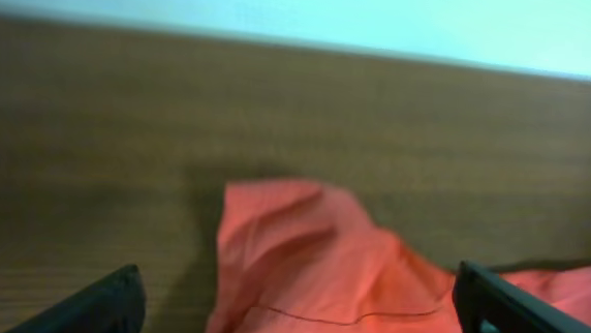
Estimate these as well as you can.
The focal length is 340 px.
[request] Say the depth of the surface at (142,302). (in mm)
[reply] 96 millimeters
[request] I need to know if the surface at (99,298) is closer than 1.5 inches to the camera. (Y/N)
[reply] N
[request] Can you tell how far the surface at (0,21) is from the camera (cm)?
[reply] 26.7 centimeters
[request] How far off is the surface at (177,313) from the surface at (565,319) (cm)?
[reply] 19.5 centimeters
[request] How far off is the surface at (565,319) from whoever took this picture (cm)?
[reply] 6.2 centimeters
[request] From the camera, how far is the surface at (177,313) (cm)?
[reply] 20.2 centimeters
